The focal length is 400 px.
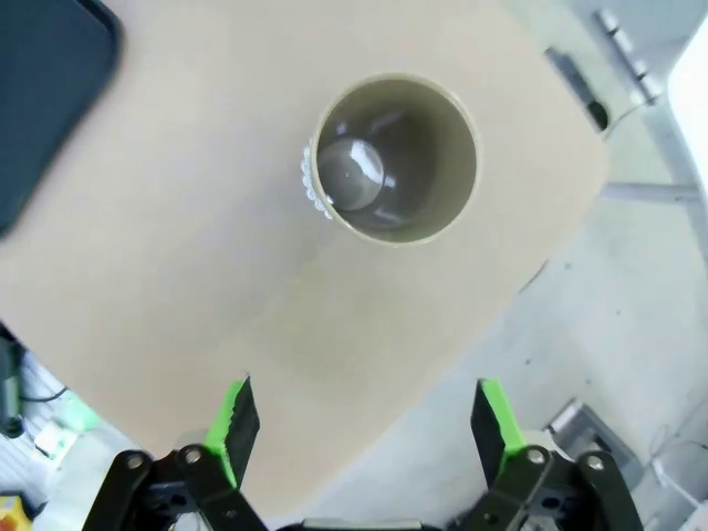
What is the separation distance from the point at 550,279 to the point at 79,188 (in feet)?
5.046

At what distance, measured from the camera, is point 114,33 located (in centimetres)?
26.2

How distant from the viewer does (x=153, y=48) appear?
28.4cm

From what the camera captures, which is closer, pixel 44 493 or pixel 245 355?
pixel 245 355

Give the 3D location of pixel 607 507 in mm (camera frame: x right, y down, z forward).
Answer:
(55, 50, 65)

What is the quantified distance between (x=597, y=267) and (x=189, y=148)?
1660 millimetres

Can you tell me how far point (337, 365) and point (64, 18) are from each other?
17.65 inches

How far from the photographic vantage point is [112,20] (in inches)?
10.10

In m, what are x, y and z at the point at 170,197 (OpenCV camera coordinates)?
(-0.160, -0.070, 0.318)

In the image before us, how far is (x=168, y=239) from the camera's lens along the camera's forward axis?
325 mm

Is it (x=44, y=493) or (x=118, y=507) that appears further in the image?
(x=44, y=493)

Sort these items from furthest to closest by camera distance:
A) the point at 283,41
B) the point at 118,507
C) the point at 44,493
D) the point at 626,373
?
the point at 626,373 → the point at 44,493 → the point at 283,41 → the point at 118,507

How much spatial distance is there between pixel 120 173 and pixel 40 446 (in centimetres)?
46.2

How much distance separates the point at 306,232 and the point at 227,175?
0.086 meters

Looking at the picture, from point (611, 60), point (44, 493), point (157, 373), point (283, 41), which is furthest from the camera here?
point (611, 60)

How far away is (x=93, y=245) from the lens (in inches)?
12.24

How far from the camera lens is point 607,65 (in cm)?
130.9

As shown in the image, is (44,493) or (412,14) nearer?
(412,14)

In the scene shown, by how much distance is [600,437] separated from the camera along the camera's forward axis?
5.412 ft

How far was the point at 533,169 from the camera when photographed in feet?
1.234

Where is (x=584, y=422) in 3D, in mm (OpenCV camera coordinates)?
(1094, 682, 1603)

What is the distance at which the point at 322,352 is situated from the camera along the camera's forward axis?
14.77 inches

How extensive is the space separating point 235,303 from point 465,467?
1.578m
